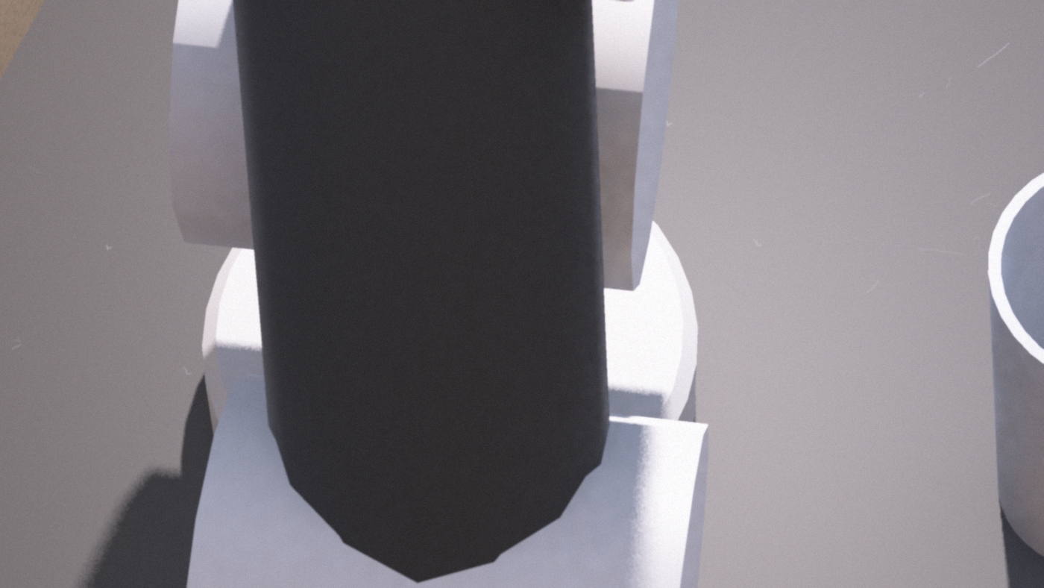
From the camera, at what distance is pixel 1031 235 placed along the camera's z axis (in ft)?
3.34

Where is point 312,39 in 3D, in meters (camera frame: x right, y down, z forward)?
(-0.044, -0.053, 0.840)

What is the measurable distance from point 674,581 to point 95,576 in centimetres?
23.5

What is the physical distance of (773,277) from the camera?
111.8 cm

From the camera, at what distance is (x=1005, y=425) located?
1.03 m

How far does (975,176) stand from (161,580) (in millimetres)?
258

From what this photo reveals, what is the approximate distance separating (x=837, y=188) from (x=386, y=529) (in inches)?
11.27

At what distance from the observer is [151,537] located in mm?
1076

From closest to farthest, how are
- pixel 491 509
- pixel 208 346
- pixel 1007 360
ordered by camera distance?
pixel 491 509 < pixel 1007 360 < pixel 208 346

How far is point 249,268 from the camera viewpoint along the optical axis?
3.547 feet

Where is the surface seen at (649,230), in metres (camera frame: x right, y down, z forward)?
(0.032, -0.016, 0.996)

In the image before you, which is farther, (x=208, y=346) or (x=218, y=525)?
(x=208, y=346)

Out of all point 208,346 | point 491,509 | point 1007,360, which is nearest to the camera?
point 491,509

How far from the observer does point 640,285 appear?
107.6cm

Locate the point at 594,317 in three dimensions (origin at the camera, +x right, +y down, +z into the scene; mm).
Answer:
(16, 5, 890)

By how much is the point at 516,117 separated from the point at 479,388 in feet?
0.20

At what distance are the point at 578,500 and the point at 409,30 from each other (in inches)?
4.91

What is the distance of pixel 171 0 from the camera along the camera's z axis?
1175mm

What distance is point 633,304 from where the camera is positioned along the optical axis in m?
1.07

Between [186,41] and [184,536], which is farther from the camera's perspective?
[184,536]

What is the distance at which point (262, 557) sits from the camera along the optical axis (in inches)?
35.21

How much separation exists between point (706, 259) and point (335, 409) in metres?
0.26
